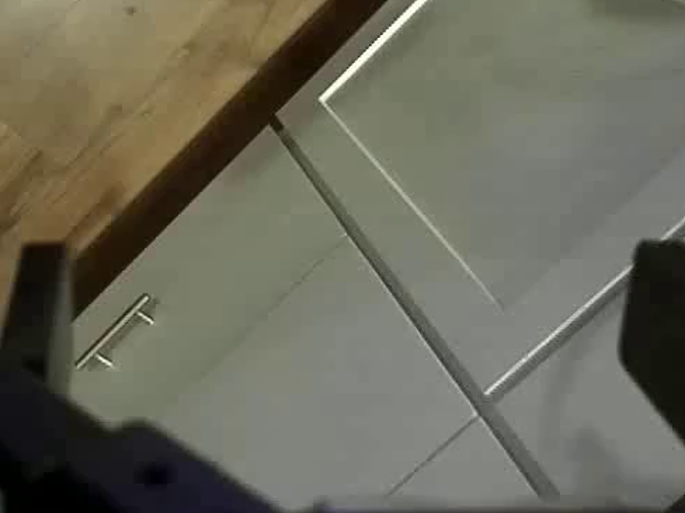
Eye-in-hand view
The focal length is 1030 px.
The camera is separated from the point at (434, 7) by 1236mm.
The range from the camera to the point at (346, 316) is 1053mm.
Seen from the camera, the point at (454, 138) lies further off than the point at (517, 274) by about 156mm.
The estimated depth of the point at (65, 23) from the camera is 1293mm.
